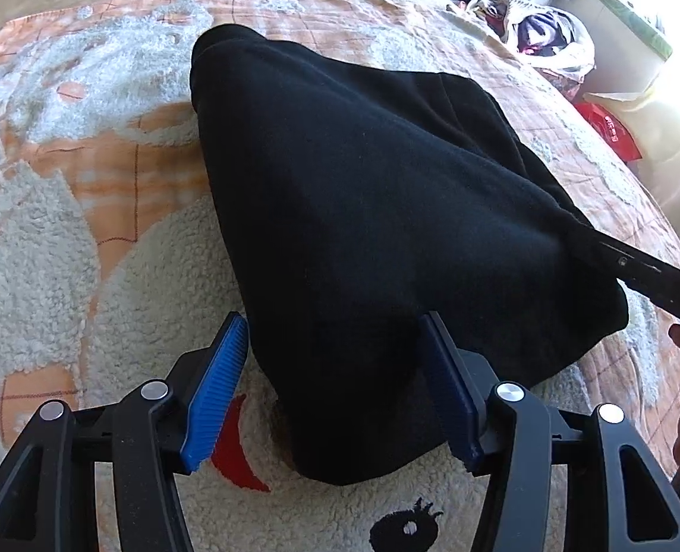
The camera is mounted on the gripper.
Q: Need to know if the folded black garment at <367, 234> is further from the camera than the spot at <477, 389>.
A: yep
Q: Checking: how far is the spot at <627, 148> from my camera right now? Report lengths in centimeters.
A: 104.3 centimetres
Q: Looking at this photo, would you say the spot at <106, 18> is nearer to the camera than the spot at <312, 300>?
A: nope
